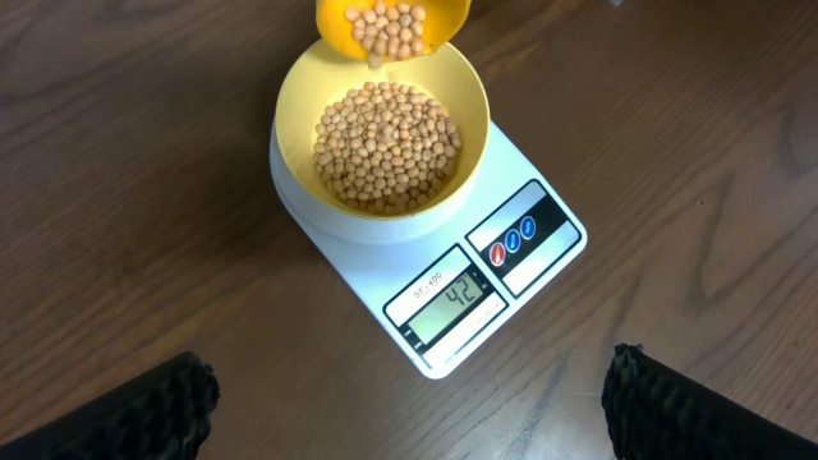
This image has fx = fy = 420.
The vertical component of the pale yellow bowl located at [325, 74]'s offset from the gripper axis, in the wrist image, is 0.046 m up.
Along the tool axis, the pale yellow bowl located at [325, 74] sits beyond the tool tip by 0.198 m.
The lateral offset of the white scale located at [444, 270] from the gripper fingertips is 0.021 m right.
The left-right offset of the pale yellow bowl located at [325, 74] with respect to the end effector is 0.053 m left.
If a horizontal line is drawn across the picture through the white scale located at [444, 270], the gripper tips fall below it.
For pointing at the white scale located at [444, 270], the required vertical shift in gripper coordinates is down.
